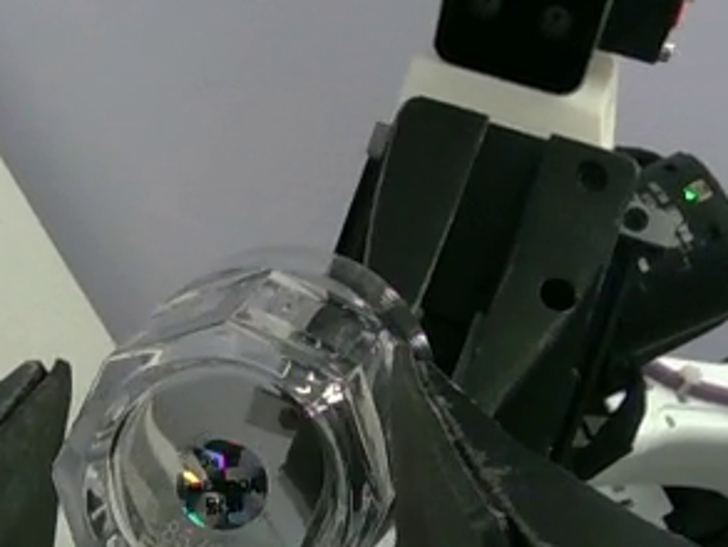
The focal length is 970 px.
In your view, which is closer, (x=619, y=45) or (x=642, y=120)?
(x=619, y=45)

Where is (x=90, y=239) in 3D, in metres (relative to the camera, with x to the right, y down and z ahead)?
(-0.241, -0.029, 0.834)

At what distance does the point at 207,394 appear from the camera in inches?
5.09

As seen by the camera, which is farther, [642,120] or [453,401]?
[642,120]

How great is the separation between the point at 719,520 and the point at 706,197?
0.772 feet

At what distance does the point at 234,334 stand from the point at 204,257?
70.7 centimetres

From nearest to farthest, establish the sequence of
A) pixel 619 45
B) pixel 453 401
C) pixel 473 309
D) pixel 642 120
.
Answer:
pixel 453 401 → pixel 473 309 → pixel 619 45 → pixel 642 120

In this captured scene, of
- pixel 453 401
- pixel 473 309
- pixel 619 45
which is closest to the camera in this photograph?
pixel 453 401

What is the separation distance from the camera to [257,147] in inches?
31.77

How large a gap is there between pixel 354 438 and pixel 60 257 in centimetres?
69.7

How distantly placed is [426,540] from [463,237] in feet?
0.433

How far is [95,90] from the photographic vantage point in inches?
31.82

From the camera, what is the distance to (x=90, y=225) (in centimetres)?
83.2

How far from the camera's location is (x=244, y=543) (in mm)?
136

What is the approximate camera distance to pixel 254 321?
0.139 metres

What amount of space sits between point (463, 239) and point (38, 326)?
53.4cm

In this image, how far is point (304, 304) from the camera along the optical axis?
153 mm

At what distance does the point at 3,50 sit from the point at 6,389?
76.2 cm

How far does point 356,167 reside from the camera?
0.804 m

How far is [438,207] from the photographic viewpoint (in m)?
0.232

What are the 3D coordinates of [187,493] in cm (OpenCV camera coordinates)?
(-2.5, 3.1, 13.4)

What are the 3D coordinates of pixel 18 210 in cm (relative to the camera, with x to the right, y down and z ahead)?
(-27.9, -5.1, 75.9)

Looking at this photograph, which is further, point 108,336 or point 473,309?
point 108,336
